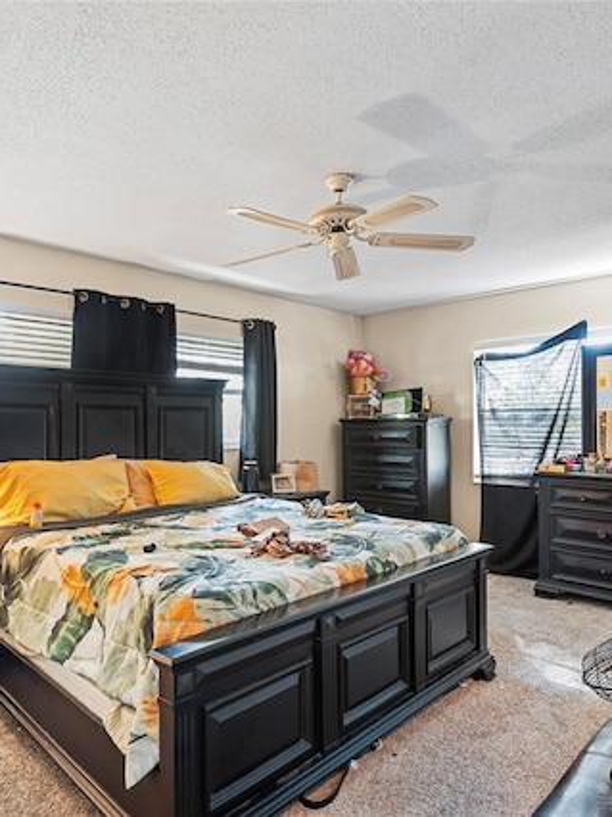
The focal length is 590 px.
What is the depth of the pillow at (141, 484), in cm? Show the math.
Edges: (134, 460), (145, 508)
True size ≈ 30.9 cm
Size in pixels = √((145 − 134)² + (508 − 460)²) = 49 px
Distance from the camera = focal length × true size / size in pixels = 590 × 30.9 / 49 = 372.1 cm
